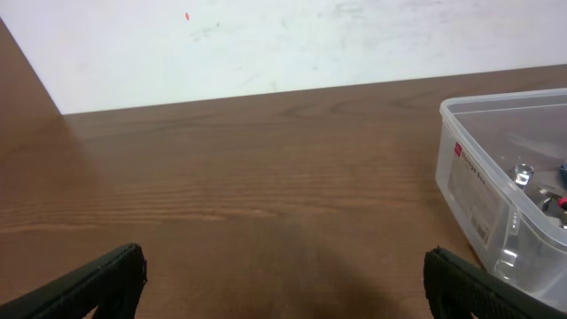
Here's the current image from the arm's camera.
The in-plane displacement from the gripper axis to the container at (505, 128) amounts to 237 millimeters right and 33 millimeters down.
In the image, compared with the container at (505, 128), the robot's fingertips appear lower.
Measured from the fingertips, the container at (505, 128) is 326 millimeters away.
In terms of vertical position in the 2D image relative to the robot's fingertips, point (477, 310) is further down.
